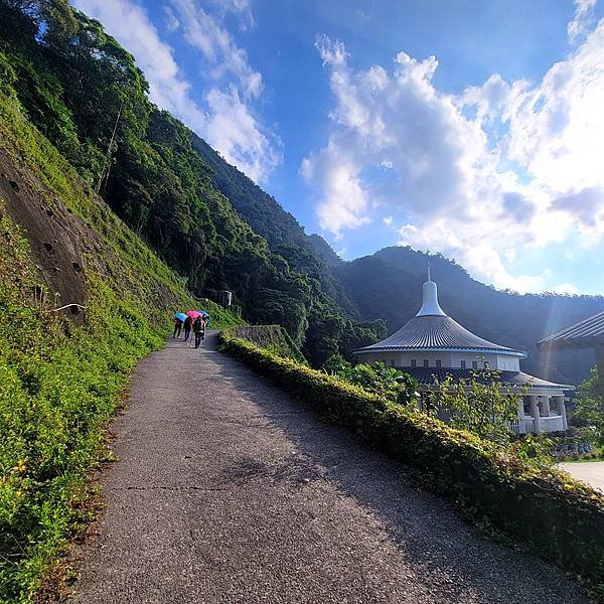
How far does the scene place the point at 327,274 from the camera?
2857 inches

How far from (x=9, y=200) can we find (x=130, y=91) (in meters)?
22.1

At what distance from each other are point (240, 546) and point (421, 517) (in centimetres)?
178

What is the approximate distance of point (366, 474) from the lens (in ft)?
14.8

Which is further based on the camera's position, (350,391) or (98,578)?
(350,391)

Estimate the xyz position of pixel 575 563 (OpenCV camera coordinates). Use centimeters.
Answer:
(215, 205, 295)

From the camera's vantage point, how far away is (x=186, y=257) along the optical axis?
32.2 meters

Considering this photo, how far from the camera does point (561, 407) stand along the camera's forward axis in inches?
1022

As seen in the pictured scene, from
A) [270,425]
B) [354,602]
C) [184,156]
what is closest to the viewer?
[354,602]

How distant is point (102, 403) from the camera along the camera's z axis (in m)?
5.66

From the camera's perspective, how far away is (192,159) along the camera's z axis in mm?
43875

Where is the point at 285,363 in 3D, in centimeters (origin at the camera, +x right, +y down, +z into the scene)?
(-43, 159, 961)

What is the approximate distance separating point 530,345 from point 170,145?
6389cm

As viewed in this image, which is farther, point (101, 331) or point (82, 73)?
point (82, 73)

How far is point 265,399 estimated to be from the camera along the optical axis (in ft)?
26.2

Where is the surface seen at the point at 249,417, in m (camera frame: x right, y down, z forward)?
(-0.93, 2.03, 6.58)

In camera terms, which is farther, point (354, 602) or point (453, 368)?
point (453, 368)

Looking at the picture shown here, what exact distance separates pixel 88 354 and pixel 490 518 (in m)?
7.28

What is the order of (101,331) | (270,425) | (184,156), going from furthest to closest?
(184,156) > (101,331) > (270,425)

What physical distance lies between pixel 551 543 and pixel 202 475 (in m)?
3.34

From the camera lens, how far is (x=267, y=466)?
452cm

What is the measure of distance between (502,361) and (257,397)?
2522 centimetres

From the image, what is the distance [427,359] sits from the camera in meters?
27.2
